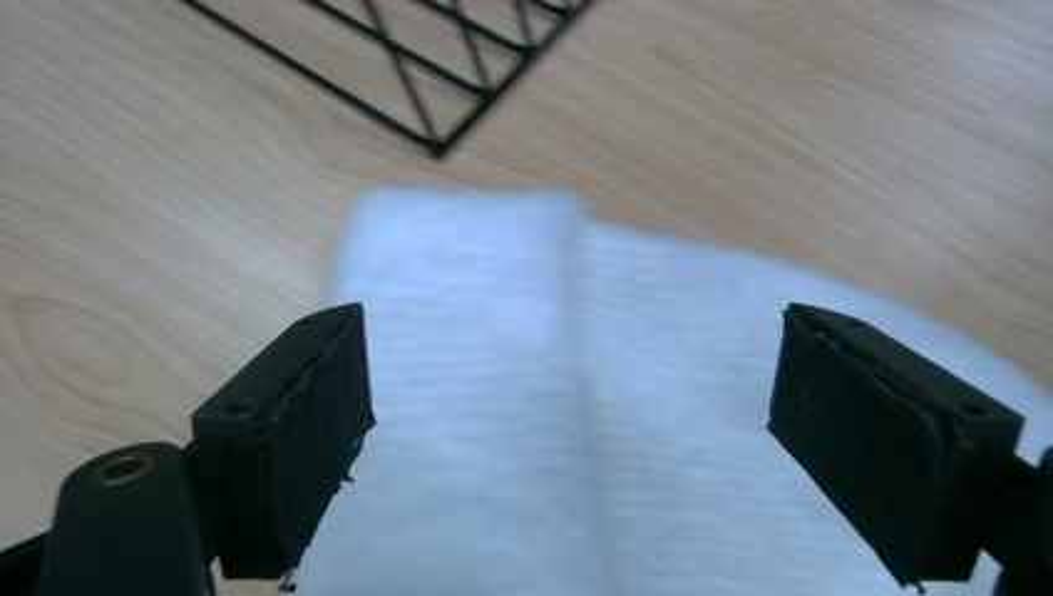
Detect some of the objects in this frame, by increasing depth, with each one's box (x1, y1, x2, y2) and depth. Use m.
white cloth: [296, 189, 1053, 596], 0.161 m
black wire basket: [184, 0, 594, 159], 0.218 m

